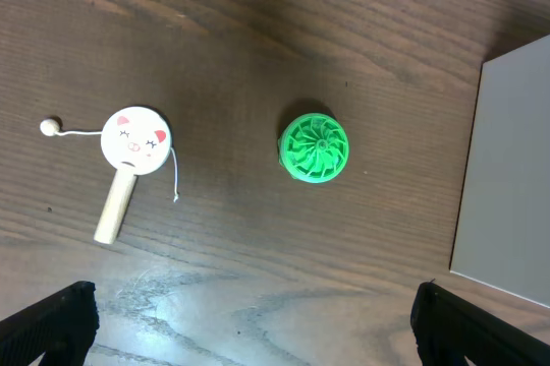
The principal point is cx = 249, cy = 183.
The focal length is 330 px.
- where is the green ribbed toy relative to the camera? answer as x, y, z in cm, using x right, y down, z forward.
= 4.6, -2.9, 24.0
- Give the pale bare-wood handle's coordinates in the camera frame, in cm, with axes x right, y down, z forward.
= -9.2, -0.2, 24.0
